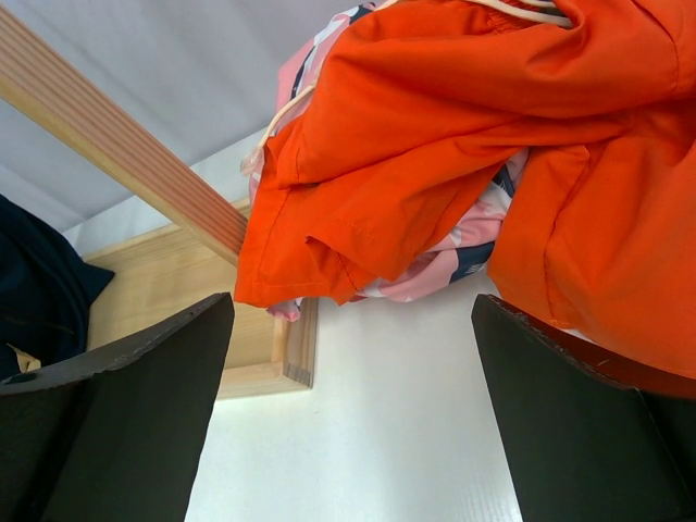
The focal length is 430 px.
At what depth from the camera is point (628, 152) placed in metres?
0.28

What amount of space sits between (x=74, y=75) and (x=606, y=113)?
352 millimetres

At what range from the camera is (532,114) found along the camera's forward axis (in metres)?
0.28

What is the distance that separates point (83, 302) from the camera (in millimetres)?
660

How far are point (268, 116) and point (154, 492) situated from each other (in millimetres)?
652

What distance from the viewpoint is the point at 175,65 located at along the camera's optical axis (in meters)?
0.60

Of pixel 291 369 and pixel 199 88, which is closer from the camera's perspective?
pixel 291 369

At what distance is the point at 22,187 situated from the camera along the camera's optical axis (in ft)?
2.49

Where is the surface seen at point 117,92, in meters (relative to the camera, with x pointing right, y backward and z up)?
(-0.330, -0.624, 0.252)

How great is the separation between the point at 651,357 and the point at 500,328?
7.53 inches

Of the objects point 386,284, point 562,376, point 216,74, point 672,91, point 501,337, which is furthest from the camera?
point 216,74

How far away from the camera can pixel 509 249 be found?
29.5 centimetres

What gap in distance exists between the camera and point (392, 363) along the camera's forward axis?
405 millimetres

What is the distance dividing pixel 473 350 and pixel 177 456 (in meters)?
0.31

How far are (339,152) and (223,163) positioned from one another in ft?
1.47

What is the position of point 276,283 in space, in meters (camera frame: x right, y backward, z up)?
(-0.057, -0.361, -0.014)

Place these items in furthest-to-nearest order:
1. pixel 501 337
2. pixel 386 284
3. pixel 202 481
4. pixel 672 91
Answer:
pixel 202 481
pixel 386 284
pixel 672 91
pixel 501 337

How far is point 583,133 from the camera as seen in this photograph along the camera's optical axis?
288mm

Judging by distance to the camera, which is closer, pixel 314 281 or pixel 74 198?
pixel 314 281

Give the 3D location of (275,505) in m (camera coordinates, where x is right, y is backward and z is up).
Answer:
(-0.063, -0.389, -0.215)

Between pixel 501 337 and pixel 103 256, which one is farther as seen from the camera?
pixel 103 256

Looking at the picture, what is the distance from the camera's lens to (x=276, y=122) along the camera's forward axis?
0.40 m

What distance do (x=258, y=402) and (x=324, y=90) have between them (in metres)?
0.32
